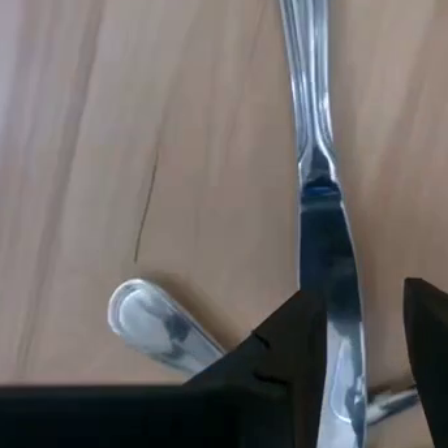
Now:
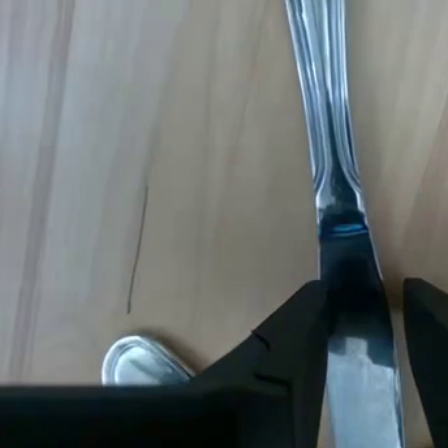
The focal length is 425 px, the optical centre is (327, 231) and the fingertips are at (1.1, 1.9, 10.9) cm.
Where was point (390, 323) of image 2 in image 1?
[355, 275]
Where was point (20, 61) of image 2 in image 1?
[53, 59]
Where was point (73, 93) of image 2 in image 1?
[99, 84]
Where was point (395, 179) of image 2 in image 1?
[364, 153]
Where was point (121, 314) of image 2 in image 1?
[129, 263]
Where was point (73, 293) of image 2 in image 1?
[86, 250]
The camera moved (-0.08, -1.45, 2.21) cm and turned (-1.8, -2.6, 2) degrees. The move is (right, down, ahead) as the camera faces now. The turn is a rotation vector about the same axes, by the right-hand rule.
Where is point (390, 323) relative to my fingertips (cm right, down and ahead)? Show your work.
Same point in image 1: (355, 275)
Lens distortion: small
Corrected for the turn = (355, 275) rotated by (1.8, 2.6, -2) degrees = (376, 260)
Shift in y = 260 - 323 = -63 px
Pixels from centre = 260 - 231 = 29 px
Depth = (focal length * move down - pixels from centre * move ahead) / shift = (425 * (-1.45) - 29 * 2.21) / (-63) = (-616.25 - 64.09) / (-63) = -680.34 / (-63) = 10.8 cm
Right of the camera = (x - centre x) * depth / focal length = (390 - 327) * 10.8 / 425 = 1.6 cm
Down from the camera = (y - centre y) * depth / focal length = (323 - 231) * 10.8 / 425 = 2.3 cm
From the fingertips = (right, down, depth) - fingertips = (1.6, 2.3, 10.8) - (1.1, 1.9, 10.9) = (0.5, 0.4, -0.1) cm
Would the fingertips close on that exact spot? yes
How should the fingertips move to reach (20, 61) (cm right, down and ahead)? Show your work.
Same point in image 1: (53, 59)
Lens distortion: small
Corrected for the turn = (53, 59) rotated by (1.8, 2.6, -2) degrees = (70, 58)
Shift in x = 70 - 20 = 50 px
Pixels from centre = 70 - 327 = -257 px
Depth = (focal length * move right - pixels from centre * move ahead) / shift = (425 * (-0.08) - (-257) * 2.21) / 50 = (-34 - (-567.97)) / 50 = 533.97 / 50 = 10.7 cm
Right of the camera = (x - centre x) * depth / focal length = (20 - 327) * 10.7 / 425 = -7.7 cm
Down from the camera = (y - centre y) * depth / focal length = (61 - 231) * 10.7 / 425 = -4.3 cm
From the fingertips = (right, down, depth) - fingertips = (-7.7, -4.3, 10.7) - (1.1, 1.9, 10.9) = (-8.8, -6.2, -0.2) cm
Would the fingertips close on that exact spot? no
